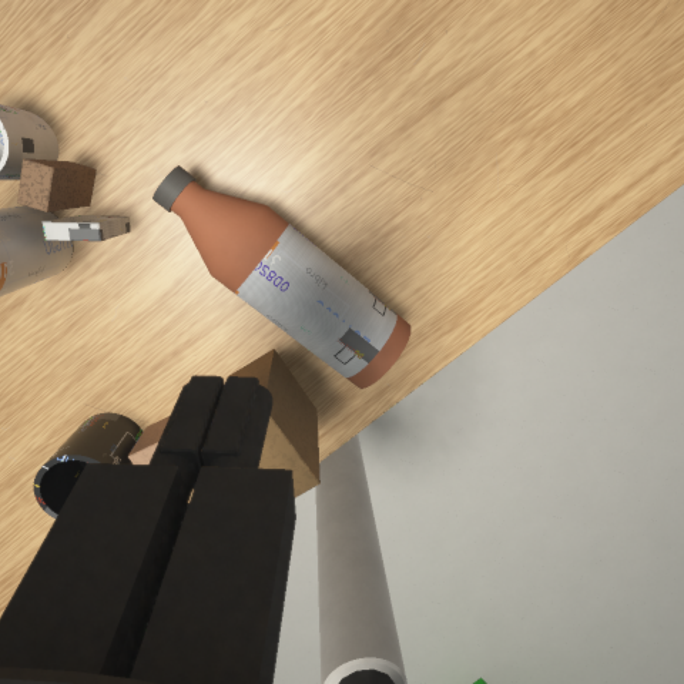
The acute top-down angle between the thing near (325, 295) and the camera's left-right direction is 40 deg.
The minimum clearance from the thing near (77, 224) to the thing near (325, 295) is 3 cm.
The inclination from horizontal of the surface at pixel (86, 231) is 2 deg.
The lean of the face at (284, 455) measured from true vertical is 90 deg.
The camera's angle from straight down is 18 deg.
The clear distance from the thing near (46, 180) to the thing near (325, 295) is 5 cm.
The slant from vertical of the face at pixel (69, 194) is 0 deg.
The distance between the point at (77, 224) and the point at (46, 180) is 3 cm.
